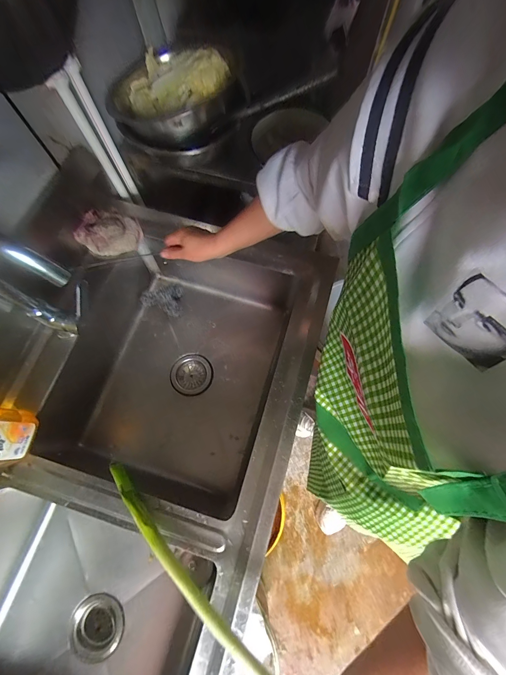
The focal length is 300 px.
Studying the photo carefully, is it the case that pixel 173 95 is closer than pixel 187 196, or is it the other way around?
pixel 173 95

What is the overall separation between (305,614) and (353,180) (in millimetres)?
1392

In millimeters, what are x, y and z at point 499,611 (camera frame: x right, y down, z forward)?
(159, 177, 193)

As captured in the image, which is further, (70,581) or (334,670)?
(334,670)

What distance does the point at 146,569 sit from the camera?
0.642 meters

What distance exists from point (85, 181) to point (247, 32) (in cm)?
62.6

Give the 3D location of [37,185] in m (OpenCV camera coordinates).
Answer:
(-0.395, -0.278, 0.545)

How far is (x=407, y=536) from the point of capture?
414 millimetres

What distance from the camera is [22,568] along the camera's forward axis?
2.073ft

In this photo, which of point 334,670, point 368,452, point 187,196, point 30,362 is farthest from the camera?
point 334,670

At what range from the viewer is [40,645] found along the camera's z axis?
60.2cm

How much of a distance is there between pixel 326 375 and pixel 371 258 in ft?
0.702

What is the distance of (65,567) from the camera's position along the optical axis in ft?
2.134

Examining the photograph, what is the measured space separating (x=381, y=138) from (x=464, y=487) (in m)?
0.234

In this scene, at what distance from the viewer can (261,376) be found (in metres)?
0.789

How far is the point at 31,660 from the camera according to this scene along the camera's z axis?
59.1cm

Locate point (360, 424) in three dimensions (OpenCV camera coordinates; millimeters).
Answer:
(136, 110, 378)

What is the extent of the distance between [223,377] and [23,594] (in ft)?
1.988

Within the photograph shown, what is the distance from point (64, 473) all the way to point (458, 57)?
2.304 feet

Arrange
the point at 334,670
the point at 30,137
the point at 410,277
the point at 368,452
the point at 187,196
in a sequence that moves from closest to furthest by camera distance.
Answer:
the point at 410,277
the point at 368,452
the point at 30,137
the point at 187,196
the point at 334,670

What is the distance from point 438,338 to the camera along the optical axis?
0.206 m

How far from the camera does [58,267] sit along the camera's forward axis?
33.9 cm

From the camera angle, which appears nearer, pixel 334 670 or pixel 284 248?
pixel 284 248
